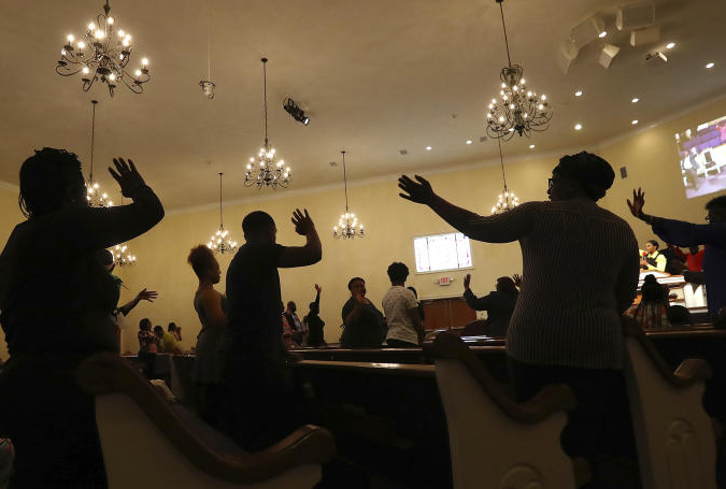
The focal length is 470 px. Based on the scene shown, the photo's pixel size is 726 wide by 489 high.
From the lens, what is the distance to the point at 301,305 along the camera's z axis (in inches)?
515

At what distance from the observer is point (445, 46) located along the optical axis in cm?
738

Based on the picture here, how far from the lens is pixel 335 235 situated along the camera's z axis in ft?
40.2

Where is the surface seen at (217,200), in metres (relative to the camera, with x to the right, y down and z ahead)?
(-4.42, -1.33, 14.10)

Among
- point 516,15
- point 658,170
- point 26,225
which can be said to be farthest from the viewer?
point 658,170

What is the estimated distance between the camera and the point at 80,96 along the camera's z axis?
777 centimetres

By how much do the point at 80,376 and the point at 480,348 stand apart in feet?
6.30

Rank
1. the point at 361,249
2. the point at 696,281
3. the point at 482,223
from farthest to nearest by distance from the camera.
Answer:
the point at 361,249 > the point at 696,281 > the point at 482,223

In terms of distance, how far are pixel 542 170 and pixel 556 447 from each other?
12.2 m

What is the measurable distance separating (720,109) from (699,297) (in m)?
4.16

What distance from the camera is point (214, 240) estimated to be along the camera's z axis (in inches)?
480

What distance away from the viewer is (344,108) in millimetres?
9153

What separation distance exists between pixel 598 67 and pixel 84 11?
8.03 meters

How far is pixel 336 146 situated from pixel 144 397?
10.5 meters

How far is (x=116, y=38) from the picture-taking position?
242 inches

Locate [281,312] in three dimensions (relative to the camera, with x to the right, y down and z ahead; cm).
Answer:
(-36, 30, 203)

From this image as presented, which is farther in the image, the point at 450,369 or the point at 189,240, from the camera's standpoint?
the point at 189,240

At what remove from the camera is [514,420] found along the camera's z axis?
4.49ft

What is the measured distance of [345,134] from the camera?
34.1 ft

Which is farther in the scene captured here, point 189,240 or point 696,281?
point 189,240

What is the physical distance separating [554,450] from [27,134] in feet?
35.3

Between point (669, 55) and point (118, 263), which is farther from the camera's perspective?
point (118, 263)

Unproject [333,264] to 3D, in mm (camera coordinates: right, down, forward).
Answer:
(-834, 589, 13235)
